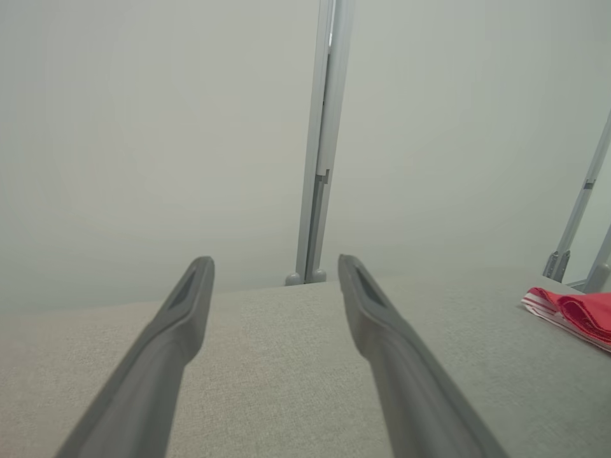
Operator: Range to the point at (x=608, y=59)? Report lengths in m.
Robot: 0.933m.
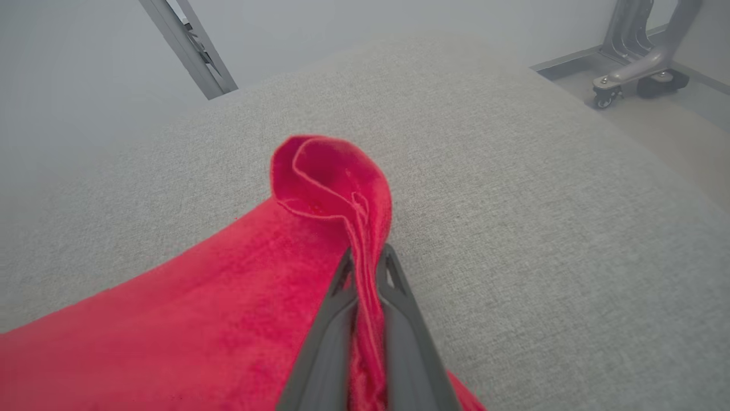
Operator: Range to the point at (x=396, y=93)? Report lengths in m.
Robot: 0.243m.
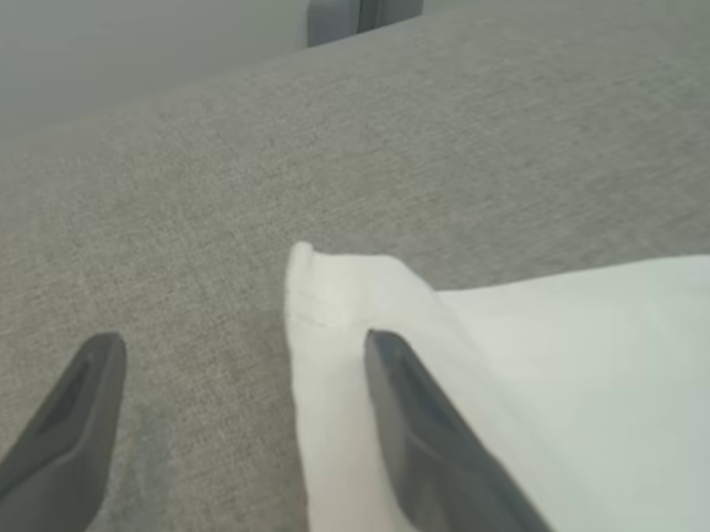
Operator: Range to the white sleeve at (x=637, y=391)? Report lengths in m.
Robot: 0.127m.
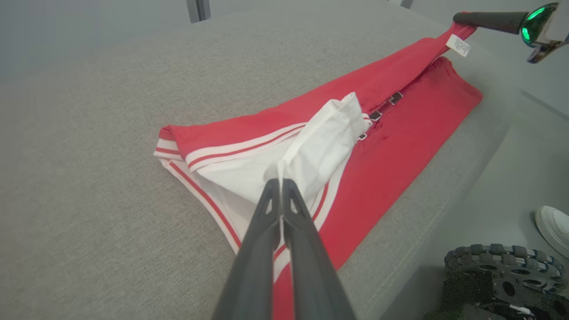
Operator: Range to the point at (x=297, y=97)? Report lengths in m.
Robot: 0.258m.
